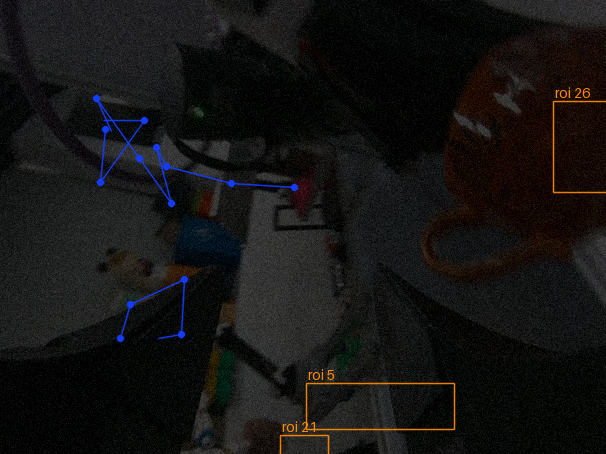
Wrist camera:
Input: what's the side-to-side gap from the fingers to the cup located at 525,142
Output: right 7.4 cm
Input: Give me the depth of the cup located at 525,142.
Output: 11.7 cm
